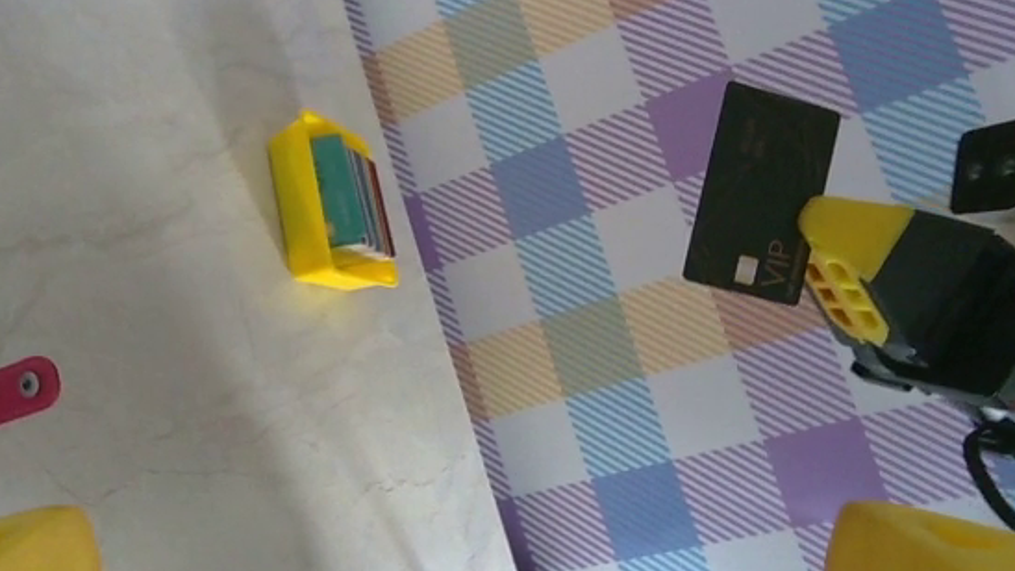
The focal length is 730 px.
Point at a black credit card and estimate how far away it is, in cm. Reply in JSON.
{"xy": [775, 141], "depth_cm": 30.1}
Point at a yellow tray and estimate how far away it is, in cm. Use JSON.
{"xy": [313, 266], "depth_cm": 51.8}
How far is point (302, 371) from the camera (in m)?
0.502
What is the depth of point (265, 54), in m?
0.595
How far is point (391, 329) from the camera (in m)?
0.637
